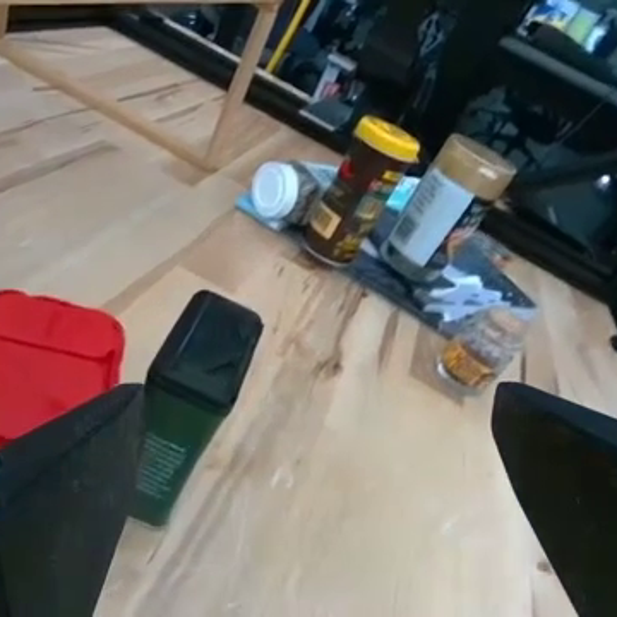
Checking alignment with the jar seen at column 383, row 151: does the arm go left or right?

To center on the jar seen at column 383, row 151, the arm must translate right.

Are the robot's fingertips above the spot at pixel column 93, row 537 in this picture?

Yes.

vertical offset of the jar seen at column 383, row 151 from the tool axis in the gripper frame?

The gripper's vertical error to the jar seen at column 383, row 151, expressed in its own frame, is 1.2 inches up.

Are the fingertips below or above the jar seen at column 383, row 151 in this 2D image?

The fingertips appear below the jar seen at column 383, row 151 in the 2D image.

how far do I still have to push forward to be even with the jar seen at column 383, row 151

The gripper's remaining advance to be level with the jar seen at column 383, row 151 is 12.3 inches.

